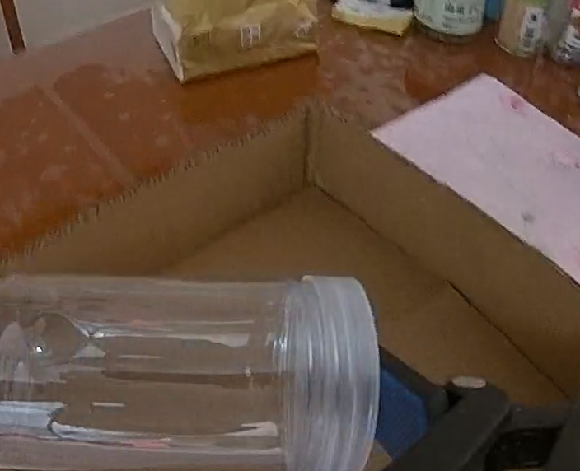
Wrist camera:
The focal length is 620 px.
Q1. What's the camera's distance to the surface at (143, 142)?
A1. 17.6 inches

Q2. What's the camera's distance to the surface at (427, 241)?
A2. 13.3 inches

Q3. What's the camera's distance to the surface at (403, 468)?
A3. 3.0 inches

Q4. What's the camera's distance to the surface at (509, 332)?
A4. 12.3 inches

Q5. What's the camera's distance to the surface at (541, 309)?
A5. 11.3 inches

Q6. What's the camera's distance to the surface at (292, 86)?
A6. 19.9 inches

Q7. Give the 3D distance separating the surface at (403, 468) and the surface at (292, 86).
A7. 17.9 inches

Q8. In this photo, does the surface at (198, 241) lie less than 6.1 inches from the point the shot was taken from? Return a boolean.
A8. False

